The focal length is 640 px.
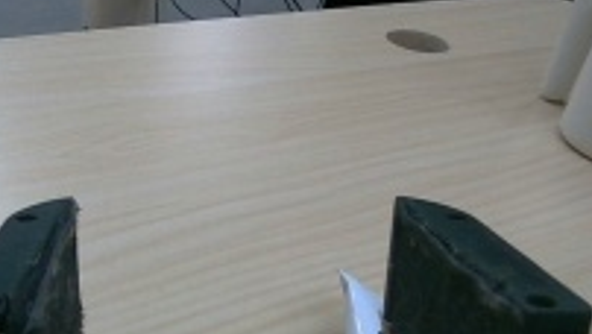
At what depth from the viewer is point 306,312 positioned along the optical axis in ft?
0.793

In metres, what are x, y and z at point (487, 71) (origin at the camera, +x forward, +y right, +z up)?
(0.494, 0.135, 0.068)

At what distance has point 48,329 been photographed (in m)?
0.078

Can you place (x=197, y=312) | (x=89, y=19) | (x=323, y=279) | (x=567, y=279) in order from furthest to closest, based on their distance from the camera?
(x=89, y=19) → (x=567, y=279) → (x=323, y=279) → (x=197, y=312)

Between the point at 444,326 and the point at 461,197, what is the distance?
0.249m

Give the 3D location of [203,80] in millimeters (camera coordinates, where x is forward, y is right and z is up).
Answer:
(406, -60, 55)

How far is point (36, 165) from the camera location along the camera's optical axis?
29.2 cm

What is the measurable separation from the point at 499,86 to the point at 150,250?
0.309m

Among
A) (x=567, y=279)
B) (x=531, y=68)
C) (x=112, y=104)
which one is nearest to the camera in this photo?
(x=567, y=279)

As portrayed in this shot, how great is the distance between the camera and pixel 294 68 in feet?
1.457

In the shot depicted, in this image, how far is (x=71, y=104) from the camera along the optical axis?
34.9 cm

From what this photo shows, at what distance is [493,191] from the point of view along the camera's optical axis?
34.4 cm

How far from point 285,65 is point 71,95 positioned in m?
0.152

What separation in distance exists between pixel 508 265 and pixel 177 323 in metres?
0.160

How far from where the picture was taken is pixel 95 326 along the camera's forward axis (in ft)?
0.702

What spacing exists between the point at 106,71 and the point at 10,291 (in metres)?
0.347

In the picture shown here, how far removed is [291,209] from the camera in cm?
29.8

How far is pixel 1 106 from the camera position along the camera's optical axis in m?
0.334

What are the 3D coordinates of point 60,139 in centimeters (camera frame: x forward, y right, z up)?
(31.6, -12.2, 1.5)

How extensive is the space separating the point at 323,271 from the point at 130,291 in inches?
3.14

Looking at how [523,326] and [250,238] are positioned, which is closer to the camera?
[523,326]

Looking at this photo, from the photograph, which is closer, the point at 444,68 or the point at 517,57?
the point at 444,68
